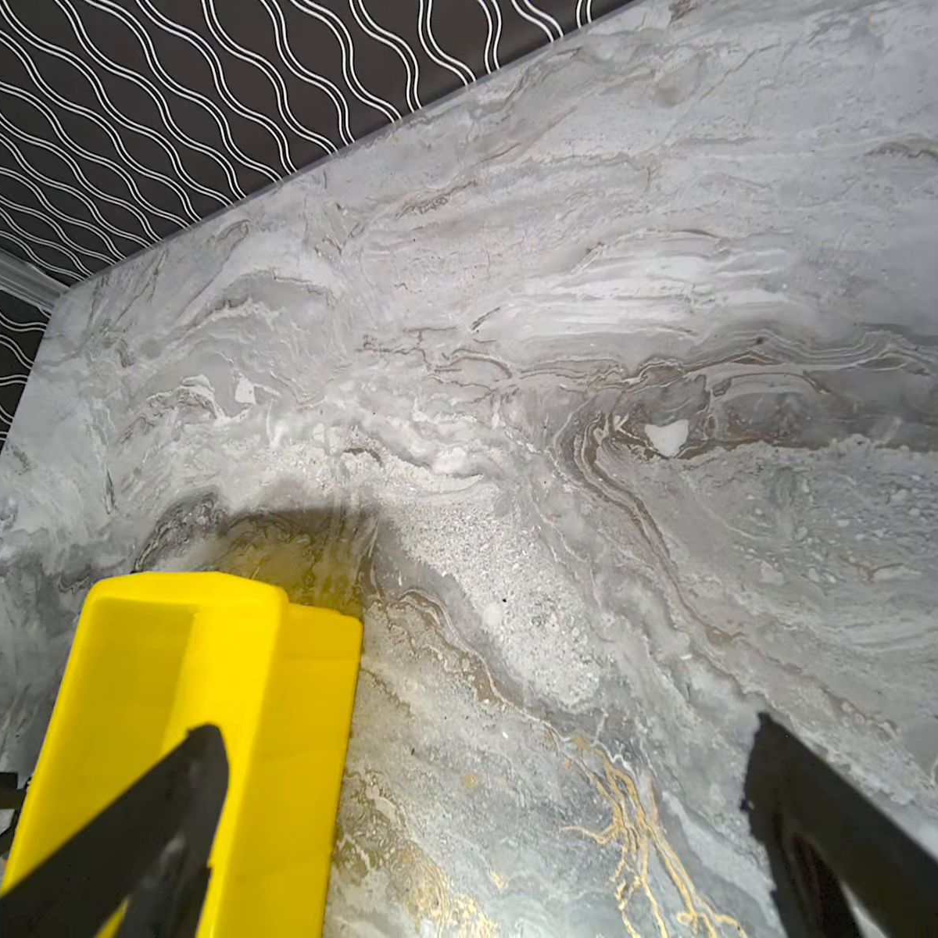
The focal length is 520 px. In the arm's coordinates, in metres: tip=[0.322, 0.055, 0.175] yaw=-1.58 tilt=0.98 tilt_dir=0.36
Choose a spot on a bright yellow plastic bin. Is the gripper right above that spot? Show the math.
Bright yellow plastic bin: at (195, 649)
Going straight down, the gripper lands at: (661, 726)
Gap right in the picture ≈ -0.314 m
Gap up in the picture ≈ 0.044 m
Picture right, in the arm's axes = (cos(yaw), sin(yaw)) = (cos(-1.58), sin(-1.58)) = (-0.009, -1.000)
Picture up, in the arm's axes = (-sin(yaw), cos(yaw)) = (1.000, -0.009)
Move = gap right × picture right + gap up × picture up = -0.314 × (-0.009, -1.000) + 0.044 × (1.000, -0.009) = (0.047, 0.314) m
Goal = tip + move = (0.322, 0.055) + (0.047, 0.314) = (0.369, 0.369) m
Length of the move = √(0.047² + 0.314²) = 0.317 m
Lined up (within 0.02 m)? 0.317 ≥ 0.02, so no
